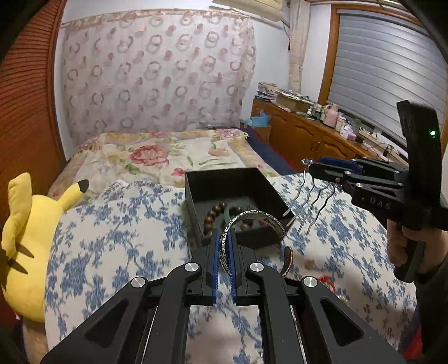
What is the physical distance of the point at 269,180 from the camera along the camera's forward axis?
38.2cm

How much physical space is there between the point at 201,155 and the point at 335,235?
90.3cm

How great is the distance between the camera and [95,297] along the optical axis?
13.7 centimetres

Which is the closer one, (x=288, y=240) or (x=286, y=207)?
(x=286, y=207)

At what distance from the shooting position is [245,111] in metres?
2.127

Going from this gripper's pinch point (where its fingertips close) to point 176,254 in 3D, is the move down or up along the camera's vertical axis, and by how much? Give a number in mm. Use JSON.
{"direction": "down", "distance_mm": 51}

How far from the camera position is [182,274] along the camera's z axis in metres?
0.070

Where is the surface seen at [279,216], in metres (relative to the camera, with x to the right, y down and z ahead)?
(0.083, 0.038, 0.246)

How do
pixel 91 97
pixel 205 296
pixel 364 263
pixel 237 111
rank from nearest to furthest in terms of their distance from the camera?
1. pixel 205 296
2. pixel 364 263
3. pixel 91 97
4. pixel 237 111

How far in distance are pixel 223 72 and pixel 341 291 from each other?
215.7 centimetres

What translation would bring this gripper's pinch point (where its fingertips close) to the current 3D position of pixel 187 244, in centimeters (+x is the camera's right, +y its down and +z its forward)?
(-5.1, 4.1, 9.8)

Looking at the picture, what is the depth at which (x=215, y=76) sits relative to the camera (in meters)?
1.690

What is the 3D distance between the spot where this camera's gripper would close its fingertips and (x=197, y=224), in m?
0.071

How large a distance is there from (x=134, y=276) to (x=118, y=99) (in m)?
1.958

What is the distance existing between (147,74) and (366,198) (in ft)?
6.655

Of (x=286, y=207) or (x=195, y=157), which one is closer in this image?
(x=286, y=207)

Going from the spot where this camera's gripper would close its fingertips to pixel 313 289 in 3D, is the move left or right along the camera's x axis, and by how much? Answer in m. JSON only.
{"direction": "right", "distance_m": 0.037}

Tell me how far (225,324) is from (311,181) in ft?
1.261

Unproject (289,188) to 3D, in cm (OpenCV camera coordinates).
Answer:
(14.8, -0.4, 36.9)

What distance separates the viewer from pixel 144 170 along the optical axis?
0.827 meters

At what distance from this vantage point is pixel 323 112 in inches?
57.49

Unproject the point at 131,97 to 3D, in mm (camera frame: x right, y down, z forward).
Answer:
(-1004, -1022, 1478)

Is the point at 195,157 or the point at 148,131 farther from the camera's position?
the point at 148,131

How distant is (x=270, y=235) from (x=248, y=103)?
7.335 feet

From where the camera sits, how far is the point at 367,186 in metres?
0.112

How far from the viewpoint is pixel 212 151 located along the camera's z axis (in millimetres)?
1098

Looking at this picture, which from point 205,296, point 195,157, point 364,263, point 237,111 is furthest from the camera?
point 237,111
